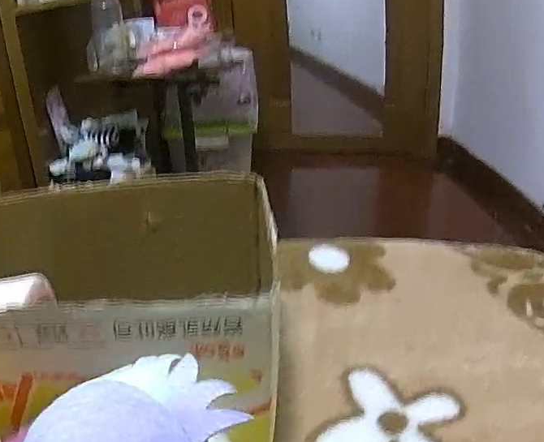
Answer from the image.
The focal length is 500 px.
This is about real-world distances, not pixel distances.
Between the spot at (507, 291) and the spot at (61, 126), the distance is 132.6 centimetres.
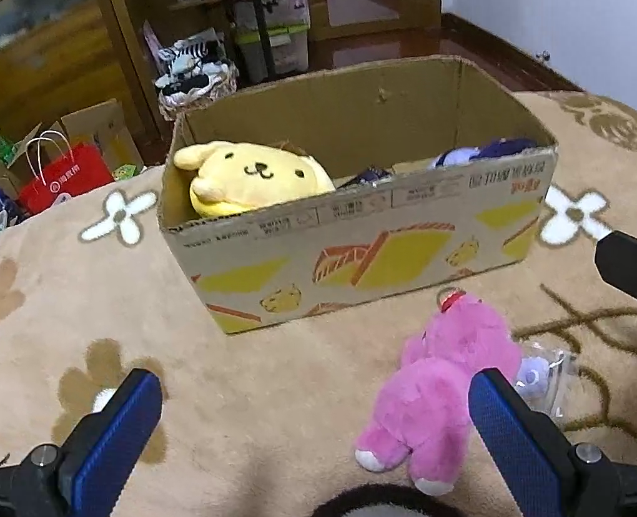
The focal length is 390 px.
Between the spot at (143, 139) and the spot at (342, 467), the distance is 135.0 centimetres.
